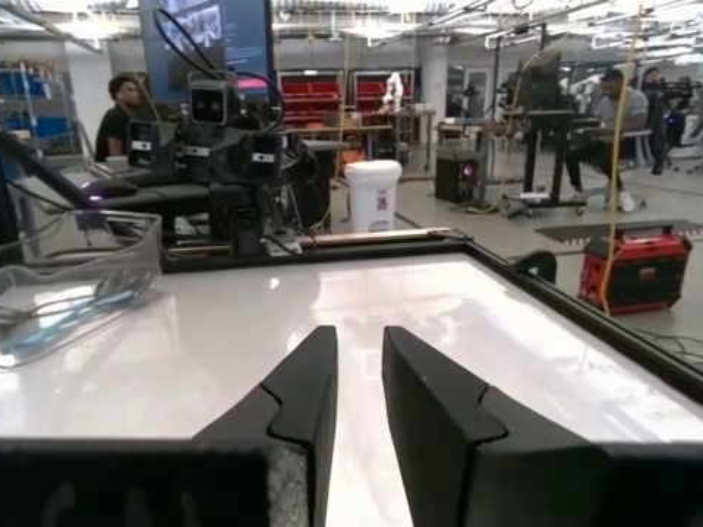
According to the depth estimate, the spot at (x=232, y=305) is 0.61 meters from the camera.
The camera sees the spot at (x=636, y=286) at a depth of 2.72 meters.
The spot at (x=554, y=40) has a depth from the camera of 4.83 meters.
